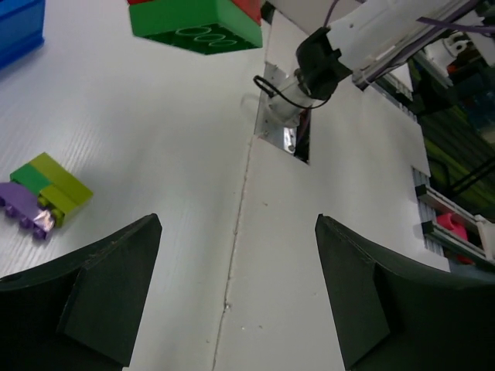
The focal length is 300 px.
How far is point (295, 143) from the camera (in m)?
0.582
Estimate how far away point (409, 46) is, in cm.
71.6
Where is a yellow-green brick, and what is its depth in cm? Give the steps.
Pixel: (60, 178)
Edge pixels: (36, 157), (86, 200)
Apparent span = √((86 - 36)² + (200 - 157)²) = 66 px
Actual span ≈ 6.4 cm
Distance = focal length · actual span / apparent span = 300 · 6.4 / 66 = 29.1 cm
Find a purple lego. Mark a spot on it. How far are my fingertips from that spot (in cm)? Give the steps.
Where the fingertips would meet: pixel (236, 223), depth ≈ 14.9 cm
Purple lego: pixel (19, 202), depth ≈ 27.6 cm
Forward = object depth - fingertip depth = 27.6 - 14.9 = 12.7 cm
Right of the fingertips ≈ -20.5 cm
Down from the fingertips ≈ -0.3 cm
Distance = √(forward² + right² + down²) = √(12.7² + (-20.5)² + (-0.3)²) = 24.1 cm
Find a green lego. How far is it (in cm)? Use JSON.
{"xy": [199, 26], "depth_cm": 9.8}
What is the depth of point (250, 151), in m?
0.508
